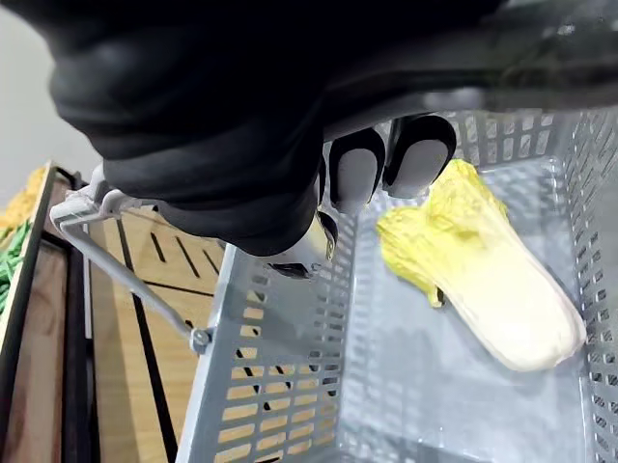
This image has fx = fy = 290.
3D distance between the surface at column 585, row 278 and the surface at column 446, row 409: 16.3 cm
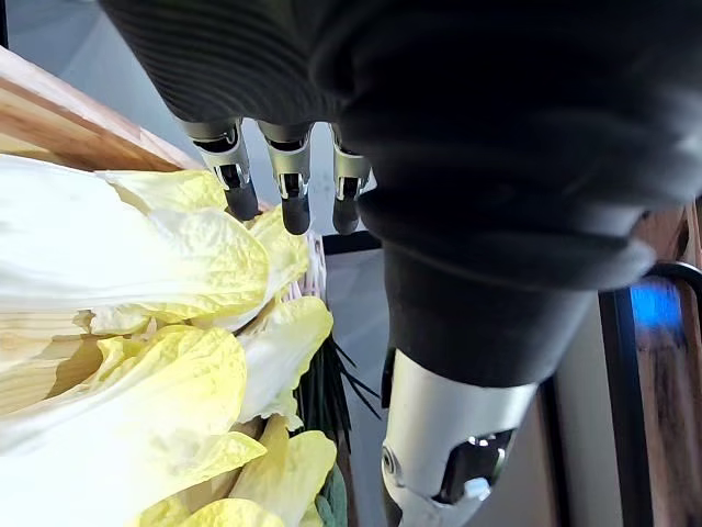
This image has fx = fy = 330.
3D distance between the surface at column 483, row 292 and the surface at column 429, row 480: 5.1 cm
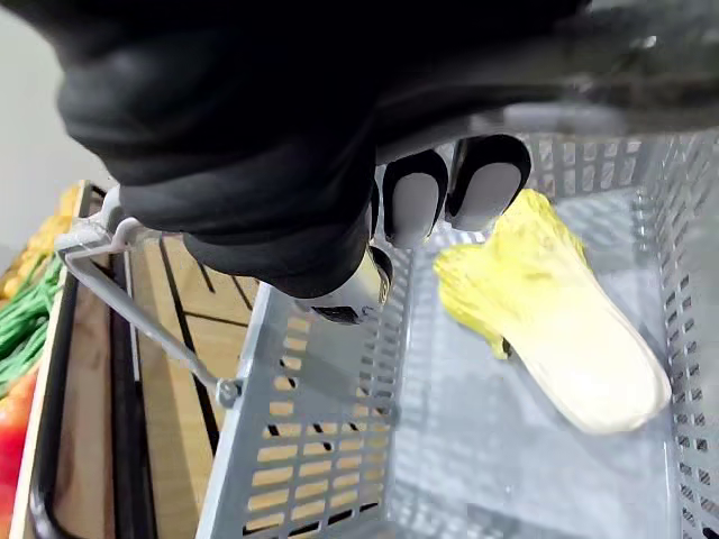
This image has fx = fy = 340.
3D distance between the surface at column 674, row 282 and the surface at column 520, row 386: 13.3 cm
